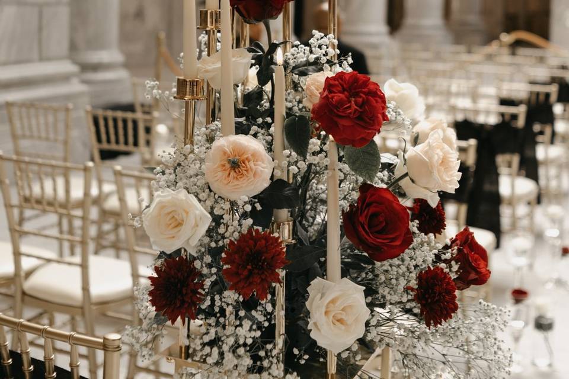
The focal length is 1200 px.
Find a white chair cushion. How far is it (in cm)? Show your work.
Pixel: (70, 281)
Edge pixels: (24, 286), (149, 273)
Size in the image = √((149 - 24)² + (286 - 273)²) = 126 px
Real size ≈ 37.1 cm
Distance from the camera = focal length × real size / size in the image = 1200 × 37.1 / 126 = 353.3 cm
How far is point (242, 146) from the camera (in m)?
2.174
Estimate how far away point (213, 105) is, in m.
2.339
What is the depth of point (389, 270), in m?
2.282
